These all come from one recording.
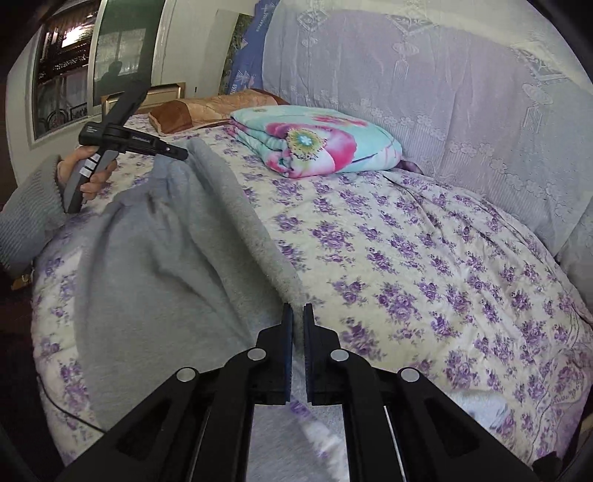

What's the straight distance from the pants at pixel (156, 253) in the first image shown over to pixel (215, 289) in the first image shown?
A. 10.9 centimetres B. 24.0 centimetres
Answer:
A
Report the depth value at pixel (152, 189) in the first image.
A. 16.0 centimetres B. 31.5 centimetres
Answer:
B
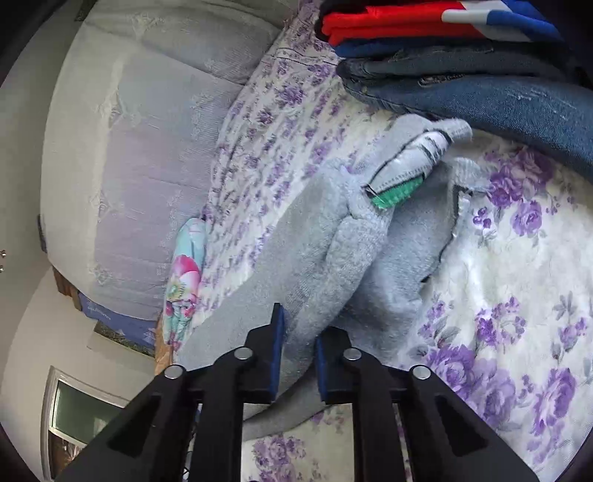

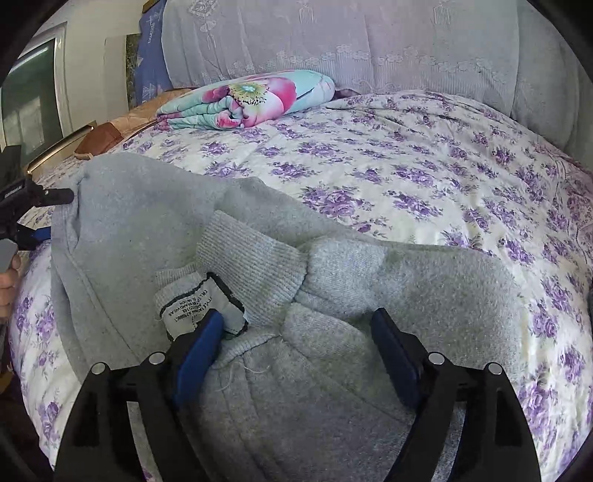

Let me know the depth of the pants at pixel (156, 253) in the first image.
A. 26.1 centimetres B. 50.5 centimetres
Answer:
A
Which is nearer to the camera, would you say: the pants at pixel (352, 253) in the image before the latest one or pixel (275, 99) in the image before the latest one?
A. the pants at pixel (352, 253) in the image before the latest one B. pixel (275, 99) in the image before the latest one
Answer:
A
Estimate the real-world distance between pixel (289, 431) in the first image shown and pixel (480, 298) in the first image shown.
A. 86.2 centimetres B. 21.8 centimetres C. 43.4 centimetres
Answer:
C
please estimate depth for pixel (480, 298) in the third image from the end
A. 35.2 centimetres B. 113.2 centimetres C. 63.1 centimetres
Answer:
A
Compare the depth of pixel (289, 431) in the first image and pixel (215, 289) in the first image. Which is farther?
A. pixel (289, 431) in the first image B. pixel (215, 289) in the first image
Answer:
B
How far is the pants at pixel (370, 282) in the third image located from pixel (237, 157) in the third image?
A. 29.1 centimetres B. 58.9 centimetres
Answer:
A
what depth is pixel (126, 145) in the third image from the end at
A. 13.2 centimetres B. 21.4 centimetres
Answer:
B
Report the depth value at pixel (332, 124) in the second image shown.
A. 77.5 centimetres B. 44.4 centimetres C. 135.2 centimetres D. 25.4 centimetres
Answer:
D
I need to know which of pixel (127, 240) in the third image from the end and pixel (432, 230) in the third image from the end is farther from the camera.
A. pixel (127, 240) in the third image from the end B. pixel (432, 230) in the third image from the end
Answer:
B
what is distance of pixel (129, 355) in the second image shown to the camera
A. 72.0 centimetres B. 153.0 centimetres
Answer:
B
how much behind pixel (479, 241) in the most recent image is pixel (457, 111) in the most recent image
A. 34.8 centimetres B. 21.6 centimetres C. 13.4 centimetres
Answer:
B
